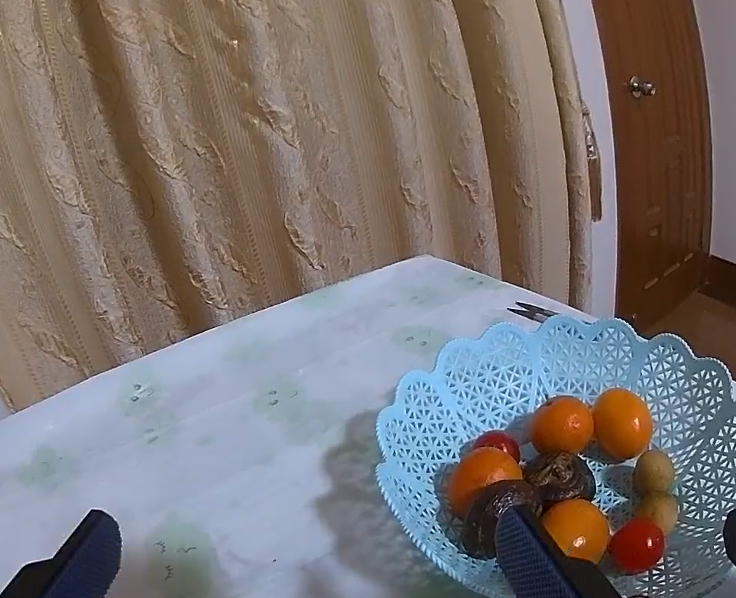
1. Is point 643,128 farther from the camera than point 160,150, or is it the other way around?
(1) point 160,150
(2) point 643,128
2
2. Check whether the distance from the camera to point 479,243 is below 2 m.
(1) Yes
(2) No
1
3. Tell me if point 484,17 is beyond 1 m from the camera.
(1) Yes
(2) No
2
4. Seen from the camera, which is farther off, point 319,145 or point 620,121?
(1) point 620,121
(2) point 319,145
1
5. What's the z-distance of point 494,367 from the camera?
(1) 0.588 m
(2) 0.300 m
2
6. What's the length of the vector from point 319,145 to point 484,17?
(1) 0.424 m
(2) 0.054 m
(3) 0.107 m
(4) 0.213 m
1
